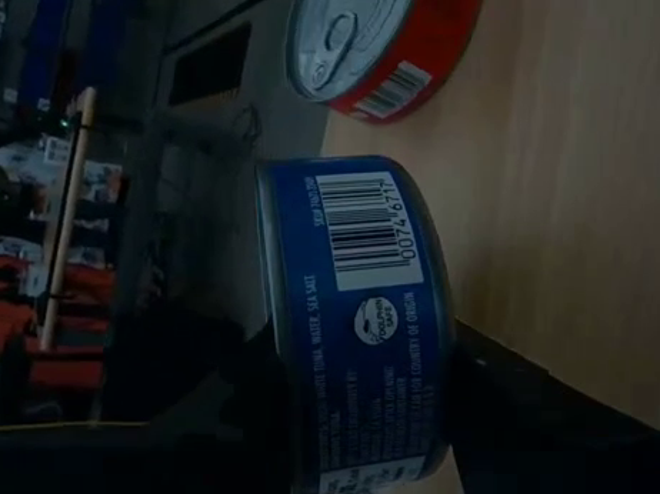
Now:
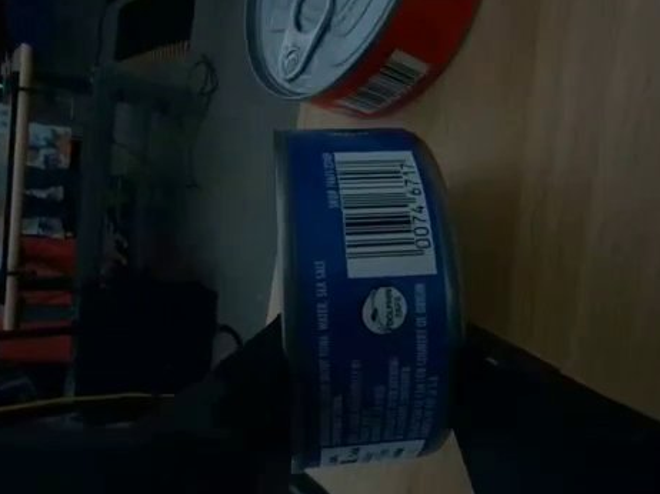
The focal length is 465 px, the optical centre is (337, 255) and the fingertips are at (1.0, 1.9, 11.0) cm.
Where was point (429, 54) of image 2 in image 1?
[431, 66]
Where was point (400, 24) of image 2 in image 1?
[406, 40]
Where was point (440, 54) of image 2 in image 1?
[441, 66]
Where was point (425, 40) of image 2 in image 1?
[427, 53]
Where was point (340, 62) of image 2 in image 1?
[358, 71]
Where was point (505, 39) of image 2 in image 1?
[494, 55]
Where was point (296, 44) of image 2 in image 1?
[324, 61]
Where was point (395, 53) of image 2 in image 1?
[402, 63]
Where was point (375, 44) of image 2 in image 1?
[384, 56]
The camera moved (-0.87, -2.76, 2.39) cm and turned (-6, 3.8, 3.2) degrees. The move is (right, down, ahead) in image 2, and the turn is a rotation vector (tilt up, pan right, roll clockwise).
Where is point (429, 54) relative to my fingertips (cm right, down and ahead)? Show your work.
In image 1: (431, 66)
Lens distortion: small
Without the rotation = (431, 66) rotated by (6, -3.8, -3.2) degrees = (391, 5)
Disparity in y = 5 - 54 = -49 px
Pixels from centre = 5 - 255 = -250 px
Depth = (focal length * move down - pixels from centre * move ahead) / disparity = (465 * (-2.76) - (-250) * 2.39) / (-49) = (-1283.4 - (-597.5)) / (-49) = -685.9 / (-49) = 14.0 cm
Right of the camera = (x - centre x) * depth / focal length = (429 - 337) * 14.0 / 465 = 2.8 cm
Down from the camera = (y - centre y) * depth / focal length = (54 - 255) * 14.0 / 465 = -6.1 cm
From the fingertips = (right, down, depth) - fingertips = (2.8, -6.1, 14.0) - (1.0, 1.9, 11.0) = (1.8, -8.0, 3.0) cm
Between the fingers? no
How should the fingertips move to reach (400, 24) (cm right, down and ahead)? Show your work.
In image 1: (406, 40)
Lens distortion: small
Without the rotation = (406, 40) rotated by (6, -3.8, -3.2) degrees = (364, -23)
Disparity in y = -23 - 24 = -47 px
Pixels from centre = -23 - 255 = -278 px
Depth = (focal length * move down - pixels from centre * move ahead) / disparity = (465 * (-2.76) - (-278) * 2.39) / (-47) = (-1283.4 - (-664.42)) / (-47) = -618.98 / (-47) = 13.2 cm
Right of the camera = (x - centre x) * depth / focal length = (400 - 337) * 13.2 / 465 = 1.8 cm
Down from the camera = (y - centre y) * depth / focal length = (24 - 255) * 13.2 / 465 = -6.6 cm
From the fingertips = (right, down, depth) - fingertips = (1.8, -6.6, 13.2) - (1.0, 1.9, 11.0) = (0.8, -8.5, 2.2) cm
Between the fingers? no
